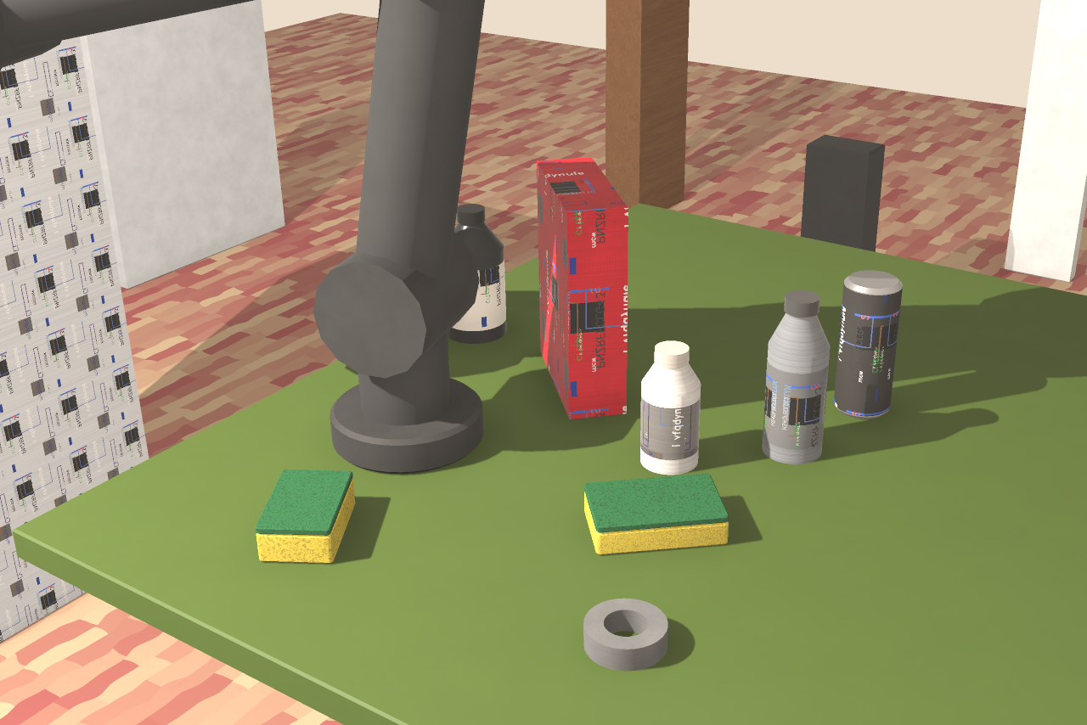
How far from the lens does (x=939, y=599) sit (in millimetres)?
1033

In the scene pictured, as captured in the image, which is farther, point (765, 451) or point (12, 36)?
point (765, 451)

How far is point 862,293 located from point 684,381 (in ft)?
0.65

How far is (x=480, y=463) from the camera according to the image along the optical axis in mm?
1233

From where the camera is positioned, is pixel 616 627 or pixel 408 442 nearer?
pixel 616 627

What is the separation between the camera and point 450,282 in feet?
3.92

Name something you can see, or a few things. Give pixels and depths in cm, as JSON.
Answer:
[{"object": "box", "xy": [582, 286], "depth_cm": 124.8}, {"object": "bottle", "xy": [796, 383], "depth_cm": 118.6}]

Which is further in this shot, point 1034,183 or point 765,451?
point 1034,183

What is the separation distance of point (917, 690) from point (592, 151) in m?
4.11

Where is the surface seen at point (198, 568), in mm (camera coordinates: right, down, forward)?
(-276, 165, 1089)

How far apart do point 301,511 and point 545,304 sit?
1.268ft

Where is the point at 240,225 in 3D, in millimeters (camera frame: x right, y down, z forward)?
(-911, -413, 4101)

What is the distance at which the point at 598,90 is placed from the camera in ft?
18.73

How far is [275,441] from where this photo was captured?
1.28 m

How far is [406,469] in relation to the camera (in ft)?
3.98

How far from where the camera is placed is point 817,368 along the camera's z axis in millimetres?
1183

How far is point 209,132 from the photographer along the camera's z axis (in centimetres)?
391.5

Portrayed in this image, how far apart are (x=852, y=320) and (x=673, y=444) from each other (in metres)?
0.21
